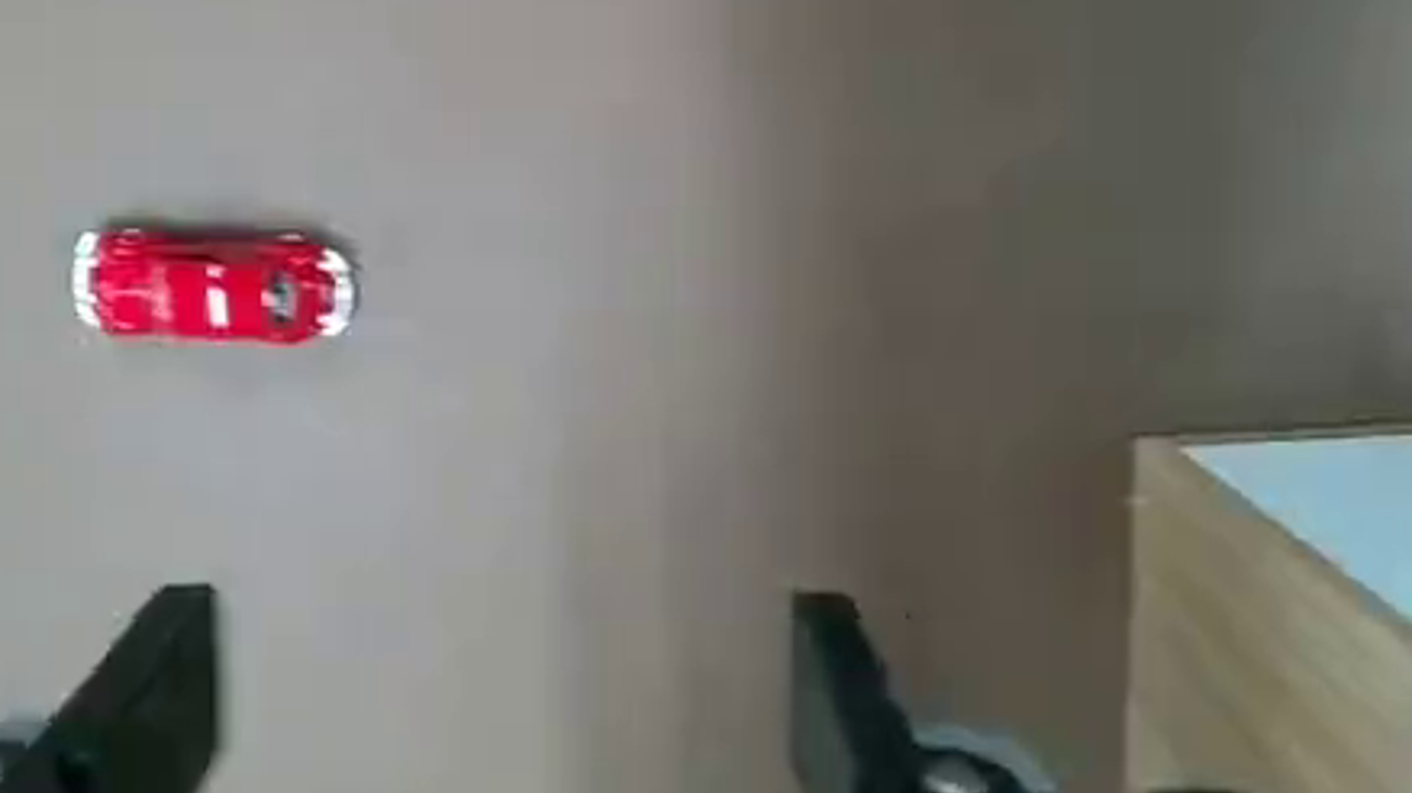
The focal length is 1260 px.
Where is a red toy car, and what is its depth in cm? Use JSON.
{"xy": [282, 288], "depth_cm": 53.5}
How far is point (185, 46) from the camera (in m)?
0.533
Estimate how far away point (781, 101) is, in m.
0.534
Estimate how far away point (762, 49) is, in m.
0.530
